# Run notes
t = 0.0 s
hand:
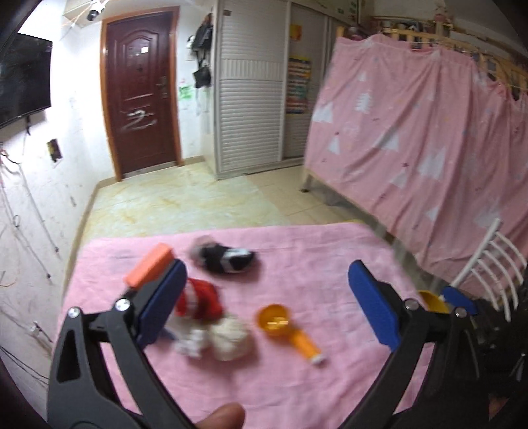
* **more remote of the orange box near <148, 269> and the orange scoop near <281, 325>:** The orange box
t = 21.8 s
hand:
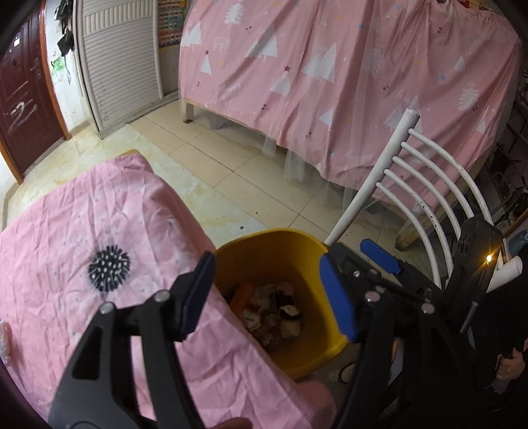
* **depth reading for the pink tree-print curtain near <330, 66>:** 79.7 cm
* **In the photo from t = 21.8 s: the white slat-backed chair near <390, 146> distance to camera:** 34.2 cm
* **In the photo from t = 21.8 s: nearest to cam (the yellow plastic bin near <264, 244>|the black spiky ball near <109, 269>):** The black spiky ball
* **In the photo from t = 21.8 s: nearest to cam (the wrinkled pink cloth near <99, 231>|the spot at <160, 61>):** The wrinkled pink cloth near <99, 231>
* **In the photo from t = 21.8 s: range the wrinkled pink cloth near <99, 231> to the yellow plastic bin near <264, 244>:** 25.9 cm
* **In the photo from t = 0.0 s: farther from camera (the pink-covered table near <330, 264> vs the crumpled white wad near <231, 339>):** The pink-covered table
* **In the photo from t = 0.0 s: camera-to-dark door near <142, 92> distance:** 169.3 cm
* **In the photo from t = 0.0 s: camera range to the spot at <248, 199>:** 183.7 cm
